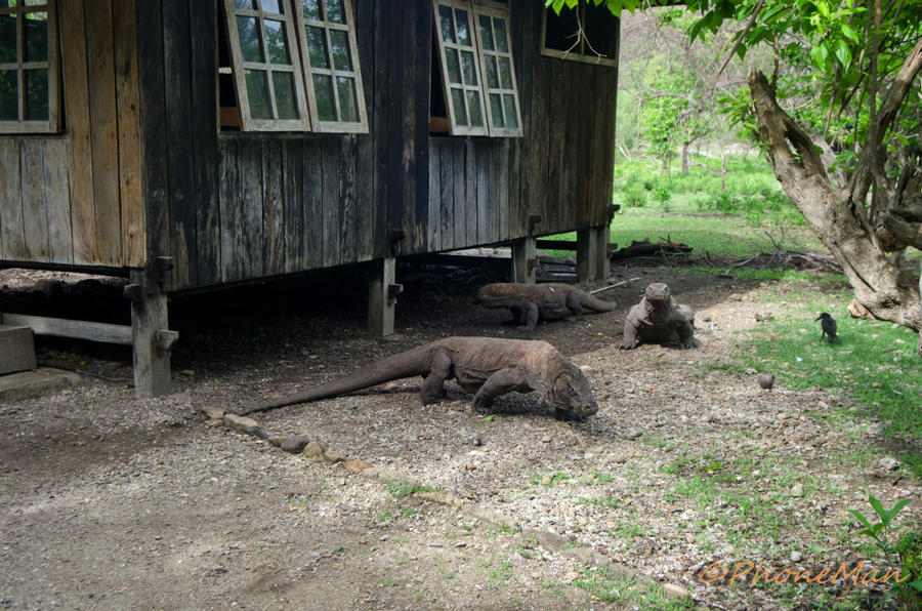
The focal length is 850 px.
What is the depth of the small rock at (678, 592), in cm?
388.1
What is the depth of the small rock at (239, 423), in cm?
624.2
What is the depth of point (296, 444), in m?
5.742
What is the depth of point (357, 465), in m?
5.402
